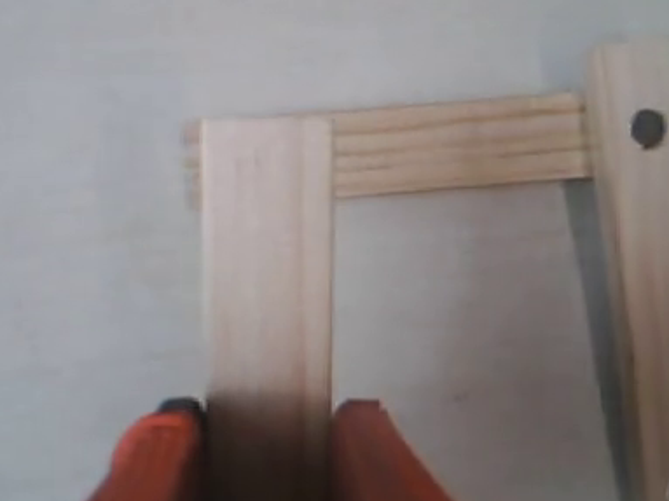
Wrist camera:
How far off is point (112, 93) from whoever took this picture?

The camera is 17.0cm from point (112, 93).

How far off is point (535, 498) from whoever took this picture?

The camera is 18.2cm from point (535, 498).

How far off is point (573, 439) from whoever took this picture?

The camera is 18.3cm from point (573, 439).

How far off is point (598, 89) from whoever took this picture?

The camera is 17.3cm from point (598, 89).

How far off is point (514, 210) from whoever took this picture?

The camera is 18.3cm from point (514, 210).

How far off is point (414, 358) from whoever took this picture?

The camera is 17.9cm from point (414, 358).

